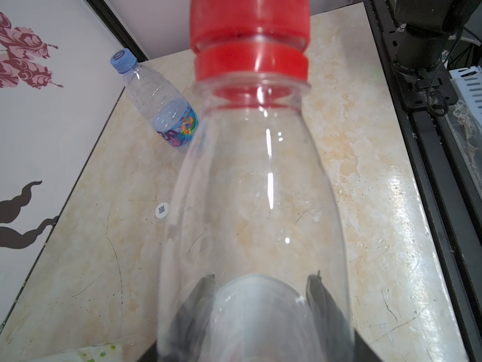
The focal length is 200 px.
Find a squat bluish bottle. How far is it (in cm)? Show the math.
Location: (165, 106)
Edges: (139, 111), (171, 83)
Apparent size = sqrt((171 - 139)**2 + (111 - 83)**2) = 43 px
Actual size ~ 6.8 cm
Depth = focal length * actual size / apparent size = 200 * 6.8 / 43 = 31.6 cm
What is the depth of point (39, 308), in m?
0.365
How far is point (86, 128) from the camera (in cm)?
56.7
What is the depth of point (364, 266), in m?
0.258
